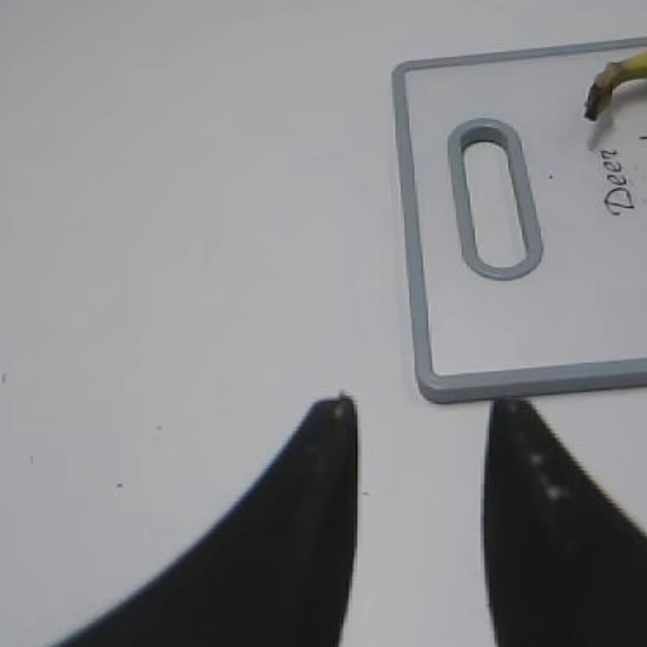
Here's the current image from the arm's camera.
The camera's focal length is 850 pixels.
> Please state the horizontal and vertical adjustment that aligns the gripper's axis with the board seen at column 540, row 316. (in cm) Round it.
It's 6 cm right and 10 cm down in the gripper's frame.
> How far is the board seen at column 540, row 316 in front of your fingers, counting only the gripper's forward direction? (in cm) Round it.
Estimated 25 cm.
